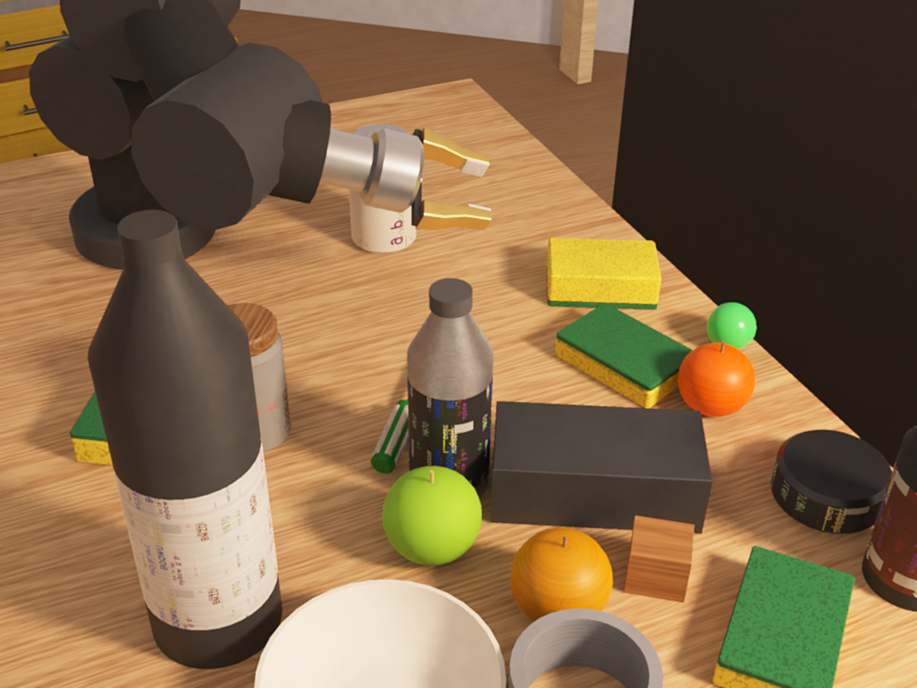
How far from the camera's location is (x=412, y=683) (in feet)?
2.398

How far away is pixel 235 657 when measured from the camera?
0.742 metres

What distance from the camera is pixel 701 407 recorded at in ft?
3.039

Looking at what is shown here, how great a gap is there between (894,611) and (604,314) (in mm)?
357

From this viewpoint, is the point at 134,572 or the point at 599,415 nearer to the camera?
the point at 134,572

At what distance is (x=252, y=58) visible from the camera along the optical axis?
35.25 inches

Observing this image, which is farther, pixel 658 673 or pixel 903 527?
pixel 903 527

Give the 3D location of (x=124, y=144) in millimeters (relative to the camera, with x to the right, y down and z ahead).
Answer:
(-301, -180, 1025)

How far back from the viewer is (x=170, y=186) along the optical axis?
2.895 feet

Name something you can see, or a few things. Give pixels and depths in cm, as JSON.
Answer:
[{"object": "bottle", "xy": [451, 387], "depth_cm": 78.9}, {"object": "ball", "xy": [731, 325], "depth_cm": 99.2}]

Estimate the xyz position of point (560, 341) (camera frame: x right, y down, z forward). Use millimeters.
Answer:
(89, -2, 998)

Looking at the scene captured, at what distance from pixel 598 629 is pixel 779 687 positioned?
0.387 ft

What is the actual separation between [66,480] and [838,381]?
2.856ft

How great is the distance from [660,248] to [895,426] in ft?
1.550

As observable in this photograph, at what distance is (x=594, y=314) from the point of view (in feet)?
3.342

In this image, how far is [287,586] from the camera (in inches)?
31.43

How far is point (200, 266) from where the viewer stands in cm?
111.9

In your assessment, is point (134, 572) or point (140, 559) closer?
point (140, 559)
